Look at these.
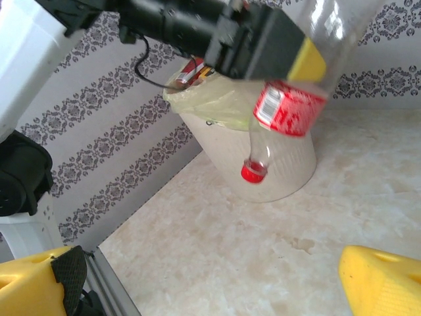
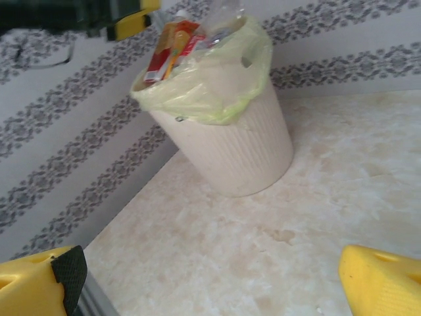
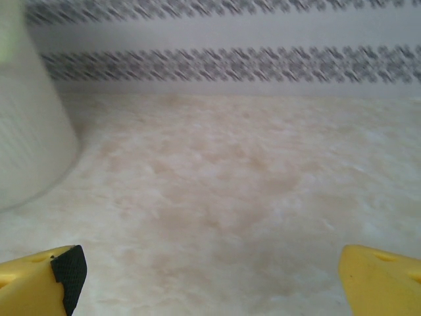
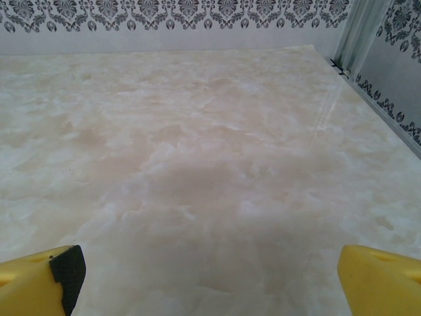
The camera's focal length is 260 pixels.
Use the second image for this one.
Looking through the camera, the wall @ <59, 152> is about 72 centimetres away.
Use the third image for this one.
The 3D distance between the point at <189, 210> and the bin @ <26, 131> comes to 26 centimetres.
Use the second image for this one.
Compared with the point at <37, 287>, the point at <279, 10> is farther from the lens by 54 centimetres.
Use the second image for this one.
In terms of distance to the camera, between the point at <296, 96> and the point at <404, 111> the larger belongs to the point at <296, 96>.
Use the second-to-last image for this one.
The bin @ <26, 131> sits 36 centimetres from the camera.
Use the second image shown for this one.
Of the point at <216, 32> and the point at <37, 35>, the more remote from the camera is the point at <37, 35>.
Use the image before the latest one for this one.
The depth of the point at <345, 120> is 48 centimetres.
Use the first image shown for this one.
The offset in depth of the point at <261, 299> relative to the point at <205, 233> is -18 centimetres.
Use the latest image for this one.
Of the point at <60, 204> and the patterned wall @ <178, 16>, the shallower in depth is the point at <60, 204>.
